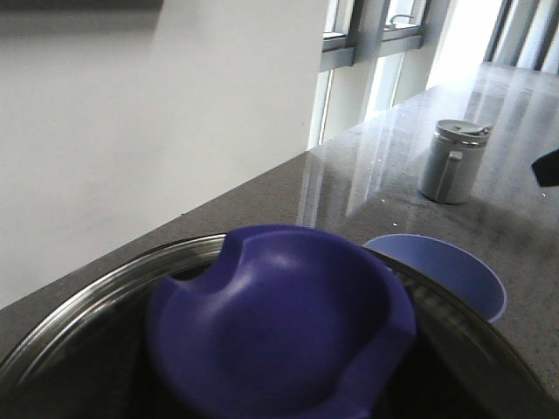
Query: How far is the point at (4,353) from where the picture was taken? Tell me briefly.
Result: In this image, the depth of the point at (4,353) is roughly 39.0 centimeters.
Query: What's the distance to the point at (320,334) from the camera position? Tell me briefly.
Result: Along the camera's viewing axis, the point at (320,334) is 8.7 centimeters out.
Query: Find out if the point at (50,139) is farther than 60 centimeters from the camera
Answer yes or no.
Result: No
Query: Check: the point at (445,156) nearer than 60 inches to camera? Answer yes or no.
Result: Yes
